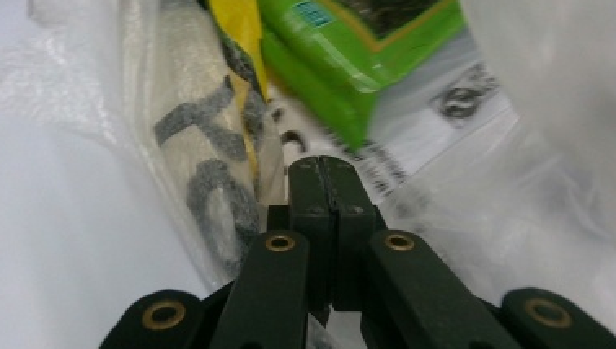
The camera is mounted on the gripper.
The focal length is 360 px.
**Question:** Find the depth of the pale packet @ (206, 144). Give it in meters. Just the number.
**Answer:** 0.098

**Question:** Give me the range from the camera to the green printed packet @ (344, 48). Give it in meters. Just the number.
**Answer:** 0.111

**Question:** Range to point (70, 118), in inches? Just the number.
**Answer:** 4.7

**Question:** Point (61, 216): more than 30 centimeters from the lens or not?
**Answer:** No

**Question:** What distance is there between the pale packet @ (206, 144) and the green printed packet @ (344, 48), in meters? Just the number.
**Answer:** 0.052

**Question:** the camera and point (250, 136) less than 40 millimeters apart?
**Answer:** No

